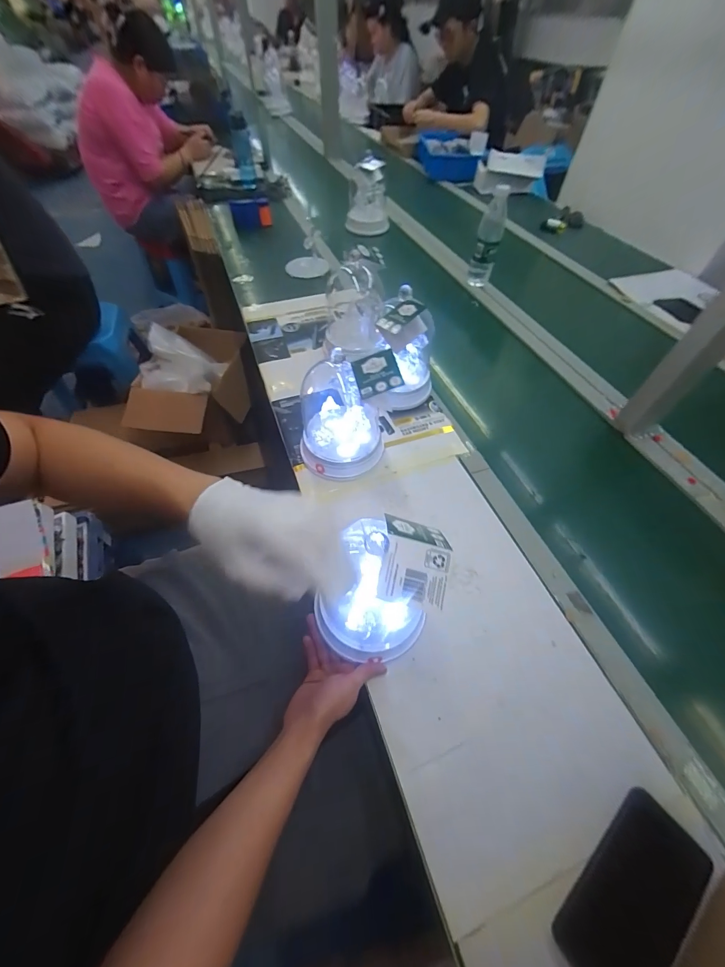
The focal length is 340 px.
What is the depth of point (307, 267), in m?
1.06
